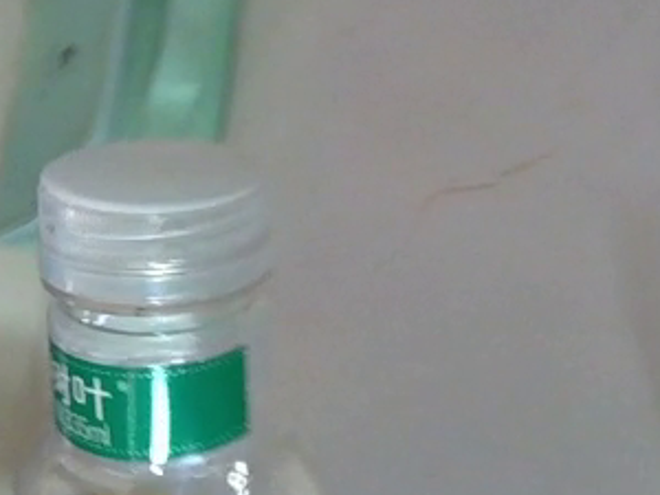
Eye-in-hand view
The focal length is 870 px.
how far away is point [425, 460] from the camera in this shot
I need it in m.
0.382 m

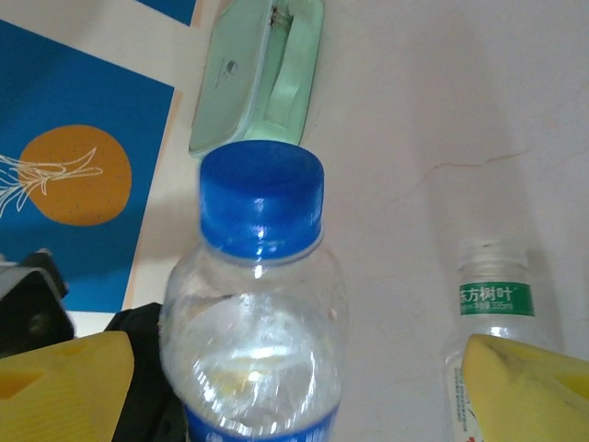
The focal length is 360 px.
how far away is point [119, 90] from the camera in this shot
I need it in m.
0.584 m

